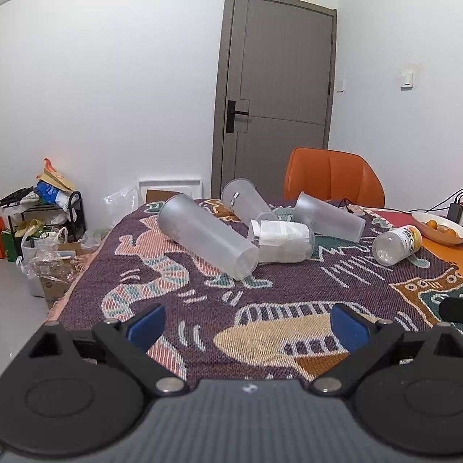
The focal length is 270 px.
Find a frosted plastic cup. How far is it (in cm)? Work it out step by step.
Pixel: (186, 223)
Endpoints: (196, 254), (221, 220)
Span in the image = √((221 − 196)² + (254 − 220)²) = 42 px
Real span ≈ 6.4 cm
Depth = focal length × real span / span in the image = 270 × 6.4 / 42 = 41.1 cm
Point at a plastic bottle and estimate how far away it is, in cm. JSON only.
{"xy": [393, 245], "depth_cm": 42.4}
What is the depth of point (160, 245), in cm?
45.4
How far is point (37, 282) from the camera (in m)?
1.188
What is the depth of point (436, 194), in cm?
97.9
